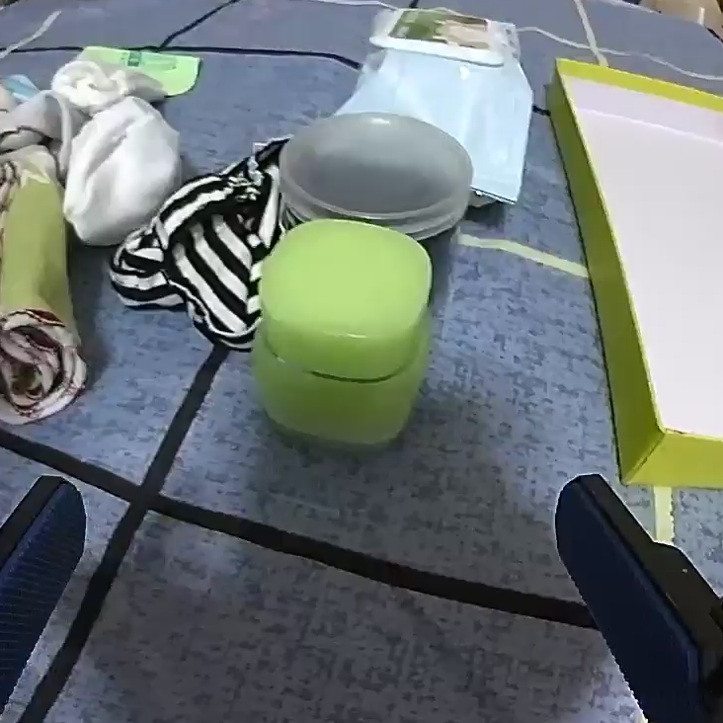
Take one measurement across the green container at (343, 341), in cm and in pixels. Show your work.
True span ~ 6.9 cm
Edges: (330, 444), (356, 221)
Apparent span = sqrt((356 - 330)**2 + (444 - 221)**2) = 225 px
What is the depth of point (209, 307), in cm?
21.8
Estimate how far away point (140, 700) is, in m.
0.14
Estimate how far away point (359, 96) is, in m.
0.26
